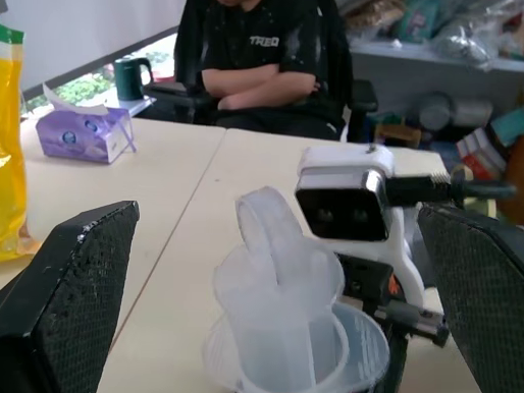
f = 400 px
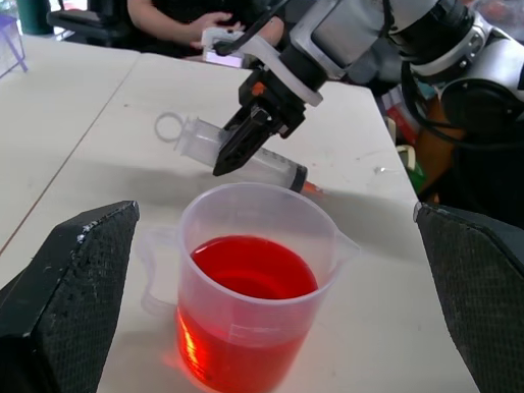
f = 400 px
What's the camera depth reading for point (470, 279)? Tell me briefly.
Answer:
About 8.1 cm.
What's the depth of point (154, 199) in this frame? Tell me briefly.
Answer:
37.2 cm or so.
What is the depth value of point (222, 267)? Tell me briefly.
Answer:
About 25.2 cm.
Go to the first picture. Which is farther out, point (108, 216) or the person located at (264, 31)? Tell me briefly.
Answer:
The person located at (264, 31) sits farther back.
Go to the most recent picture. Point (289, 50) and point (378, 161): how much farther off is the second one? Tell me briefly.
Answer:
17.6 cm behind.
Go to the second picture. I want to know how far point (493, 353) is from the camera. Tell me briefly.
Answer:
7.4 cm, roughly.
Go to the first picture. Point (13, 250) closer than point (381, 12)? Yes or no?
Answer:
Yes.
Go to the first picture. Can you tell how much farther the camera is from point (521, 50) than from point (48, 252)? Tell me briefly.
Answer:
129.6 cm more distance.
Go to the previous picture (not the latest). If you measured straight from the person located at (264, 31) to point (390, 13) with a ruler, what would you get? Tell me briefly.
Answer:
Somewhere around 58.0 cm.
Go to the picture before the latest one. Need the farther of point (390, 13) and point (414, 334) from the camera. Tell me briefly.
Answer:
Point (390, 13), by depth.
